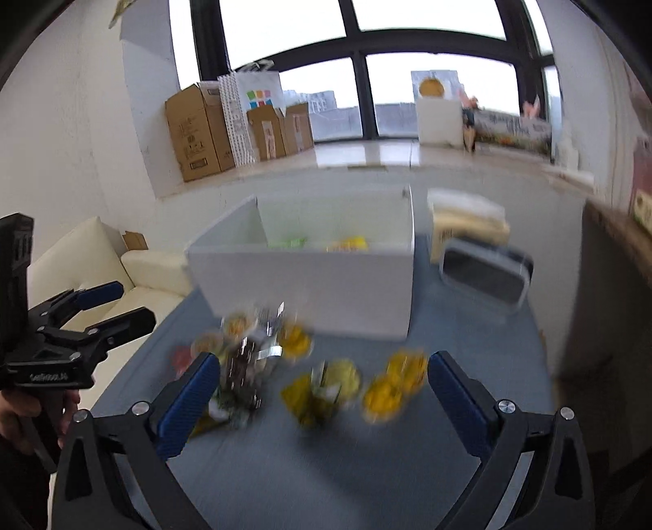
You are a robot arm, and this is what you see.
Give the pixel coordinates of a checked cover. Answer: I can't find the checked cover in this picture.
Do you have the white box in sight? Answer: Yep
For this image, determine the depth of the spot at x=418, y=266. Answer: The depth is 388 mm.
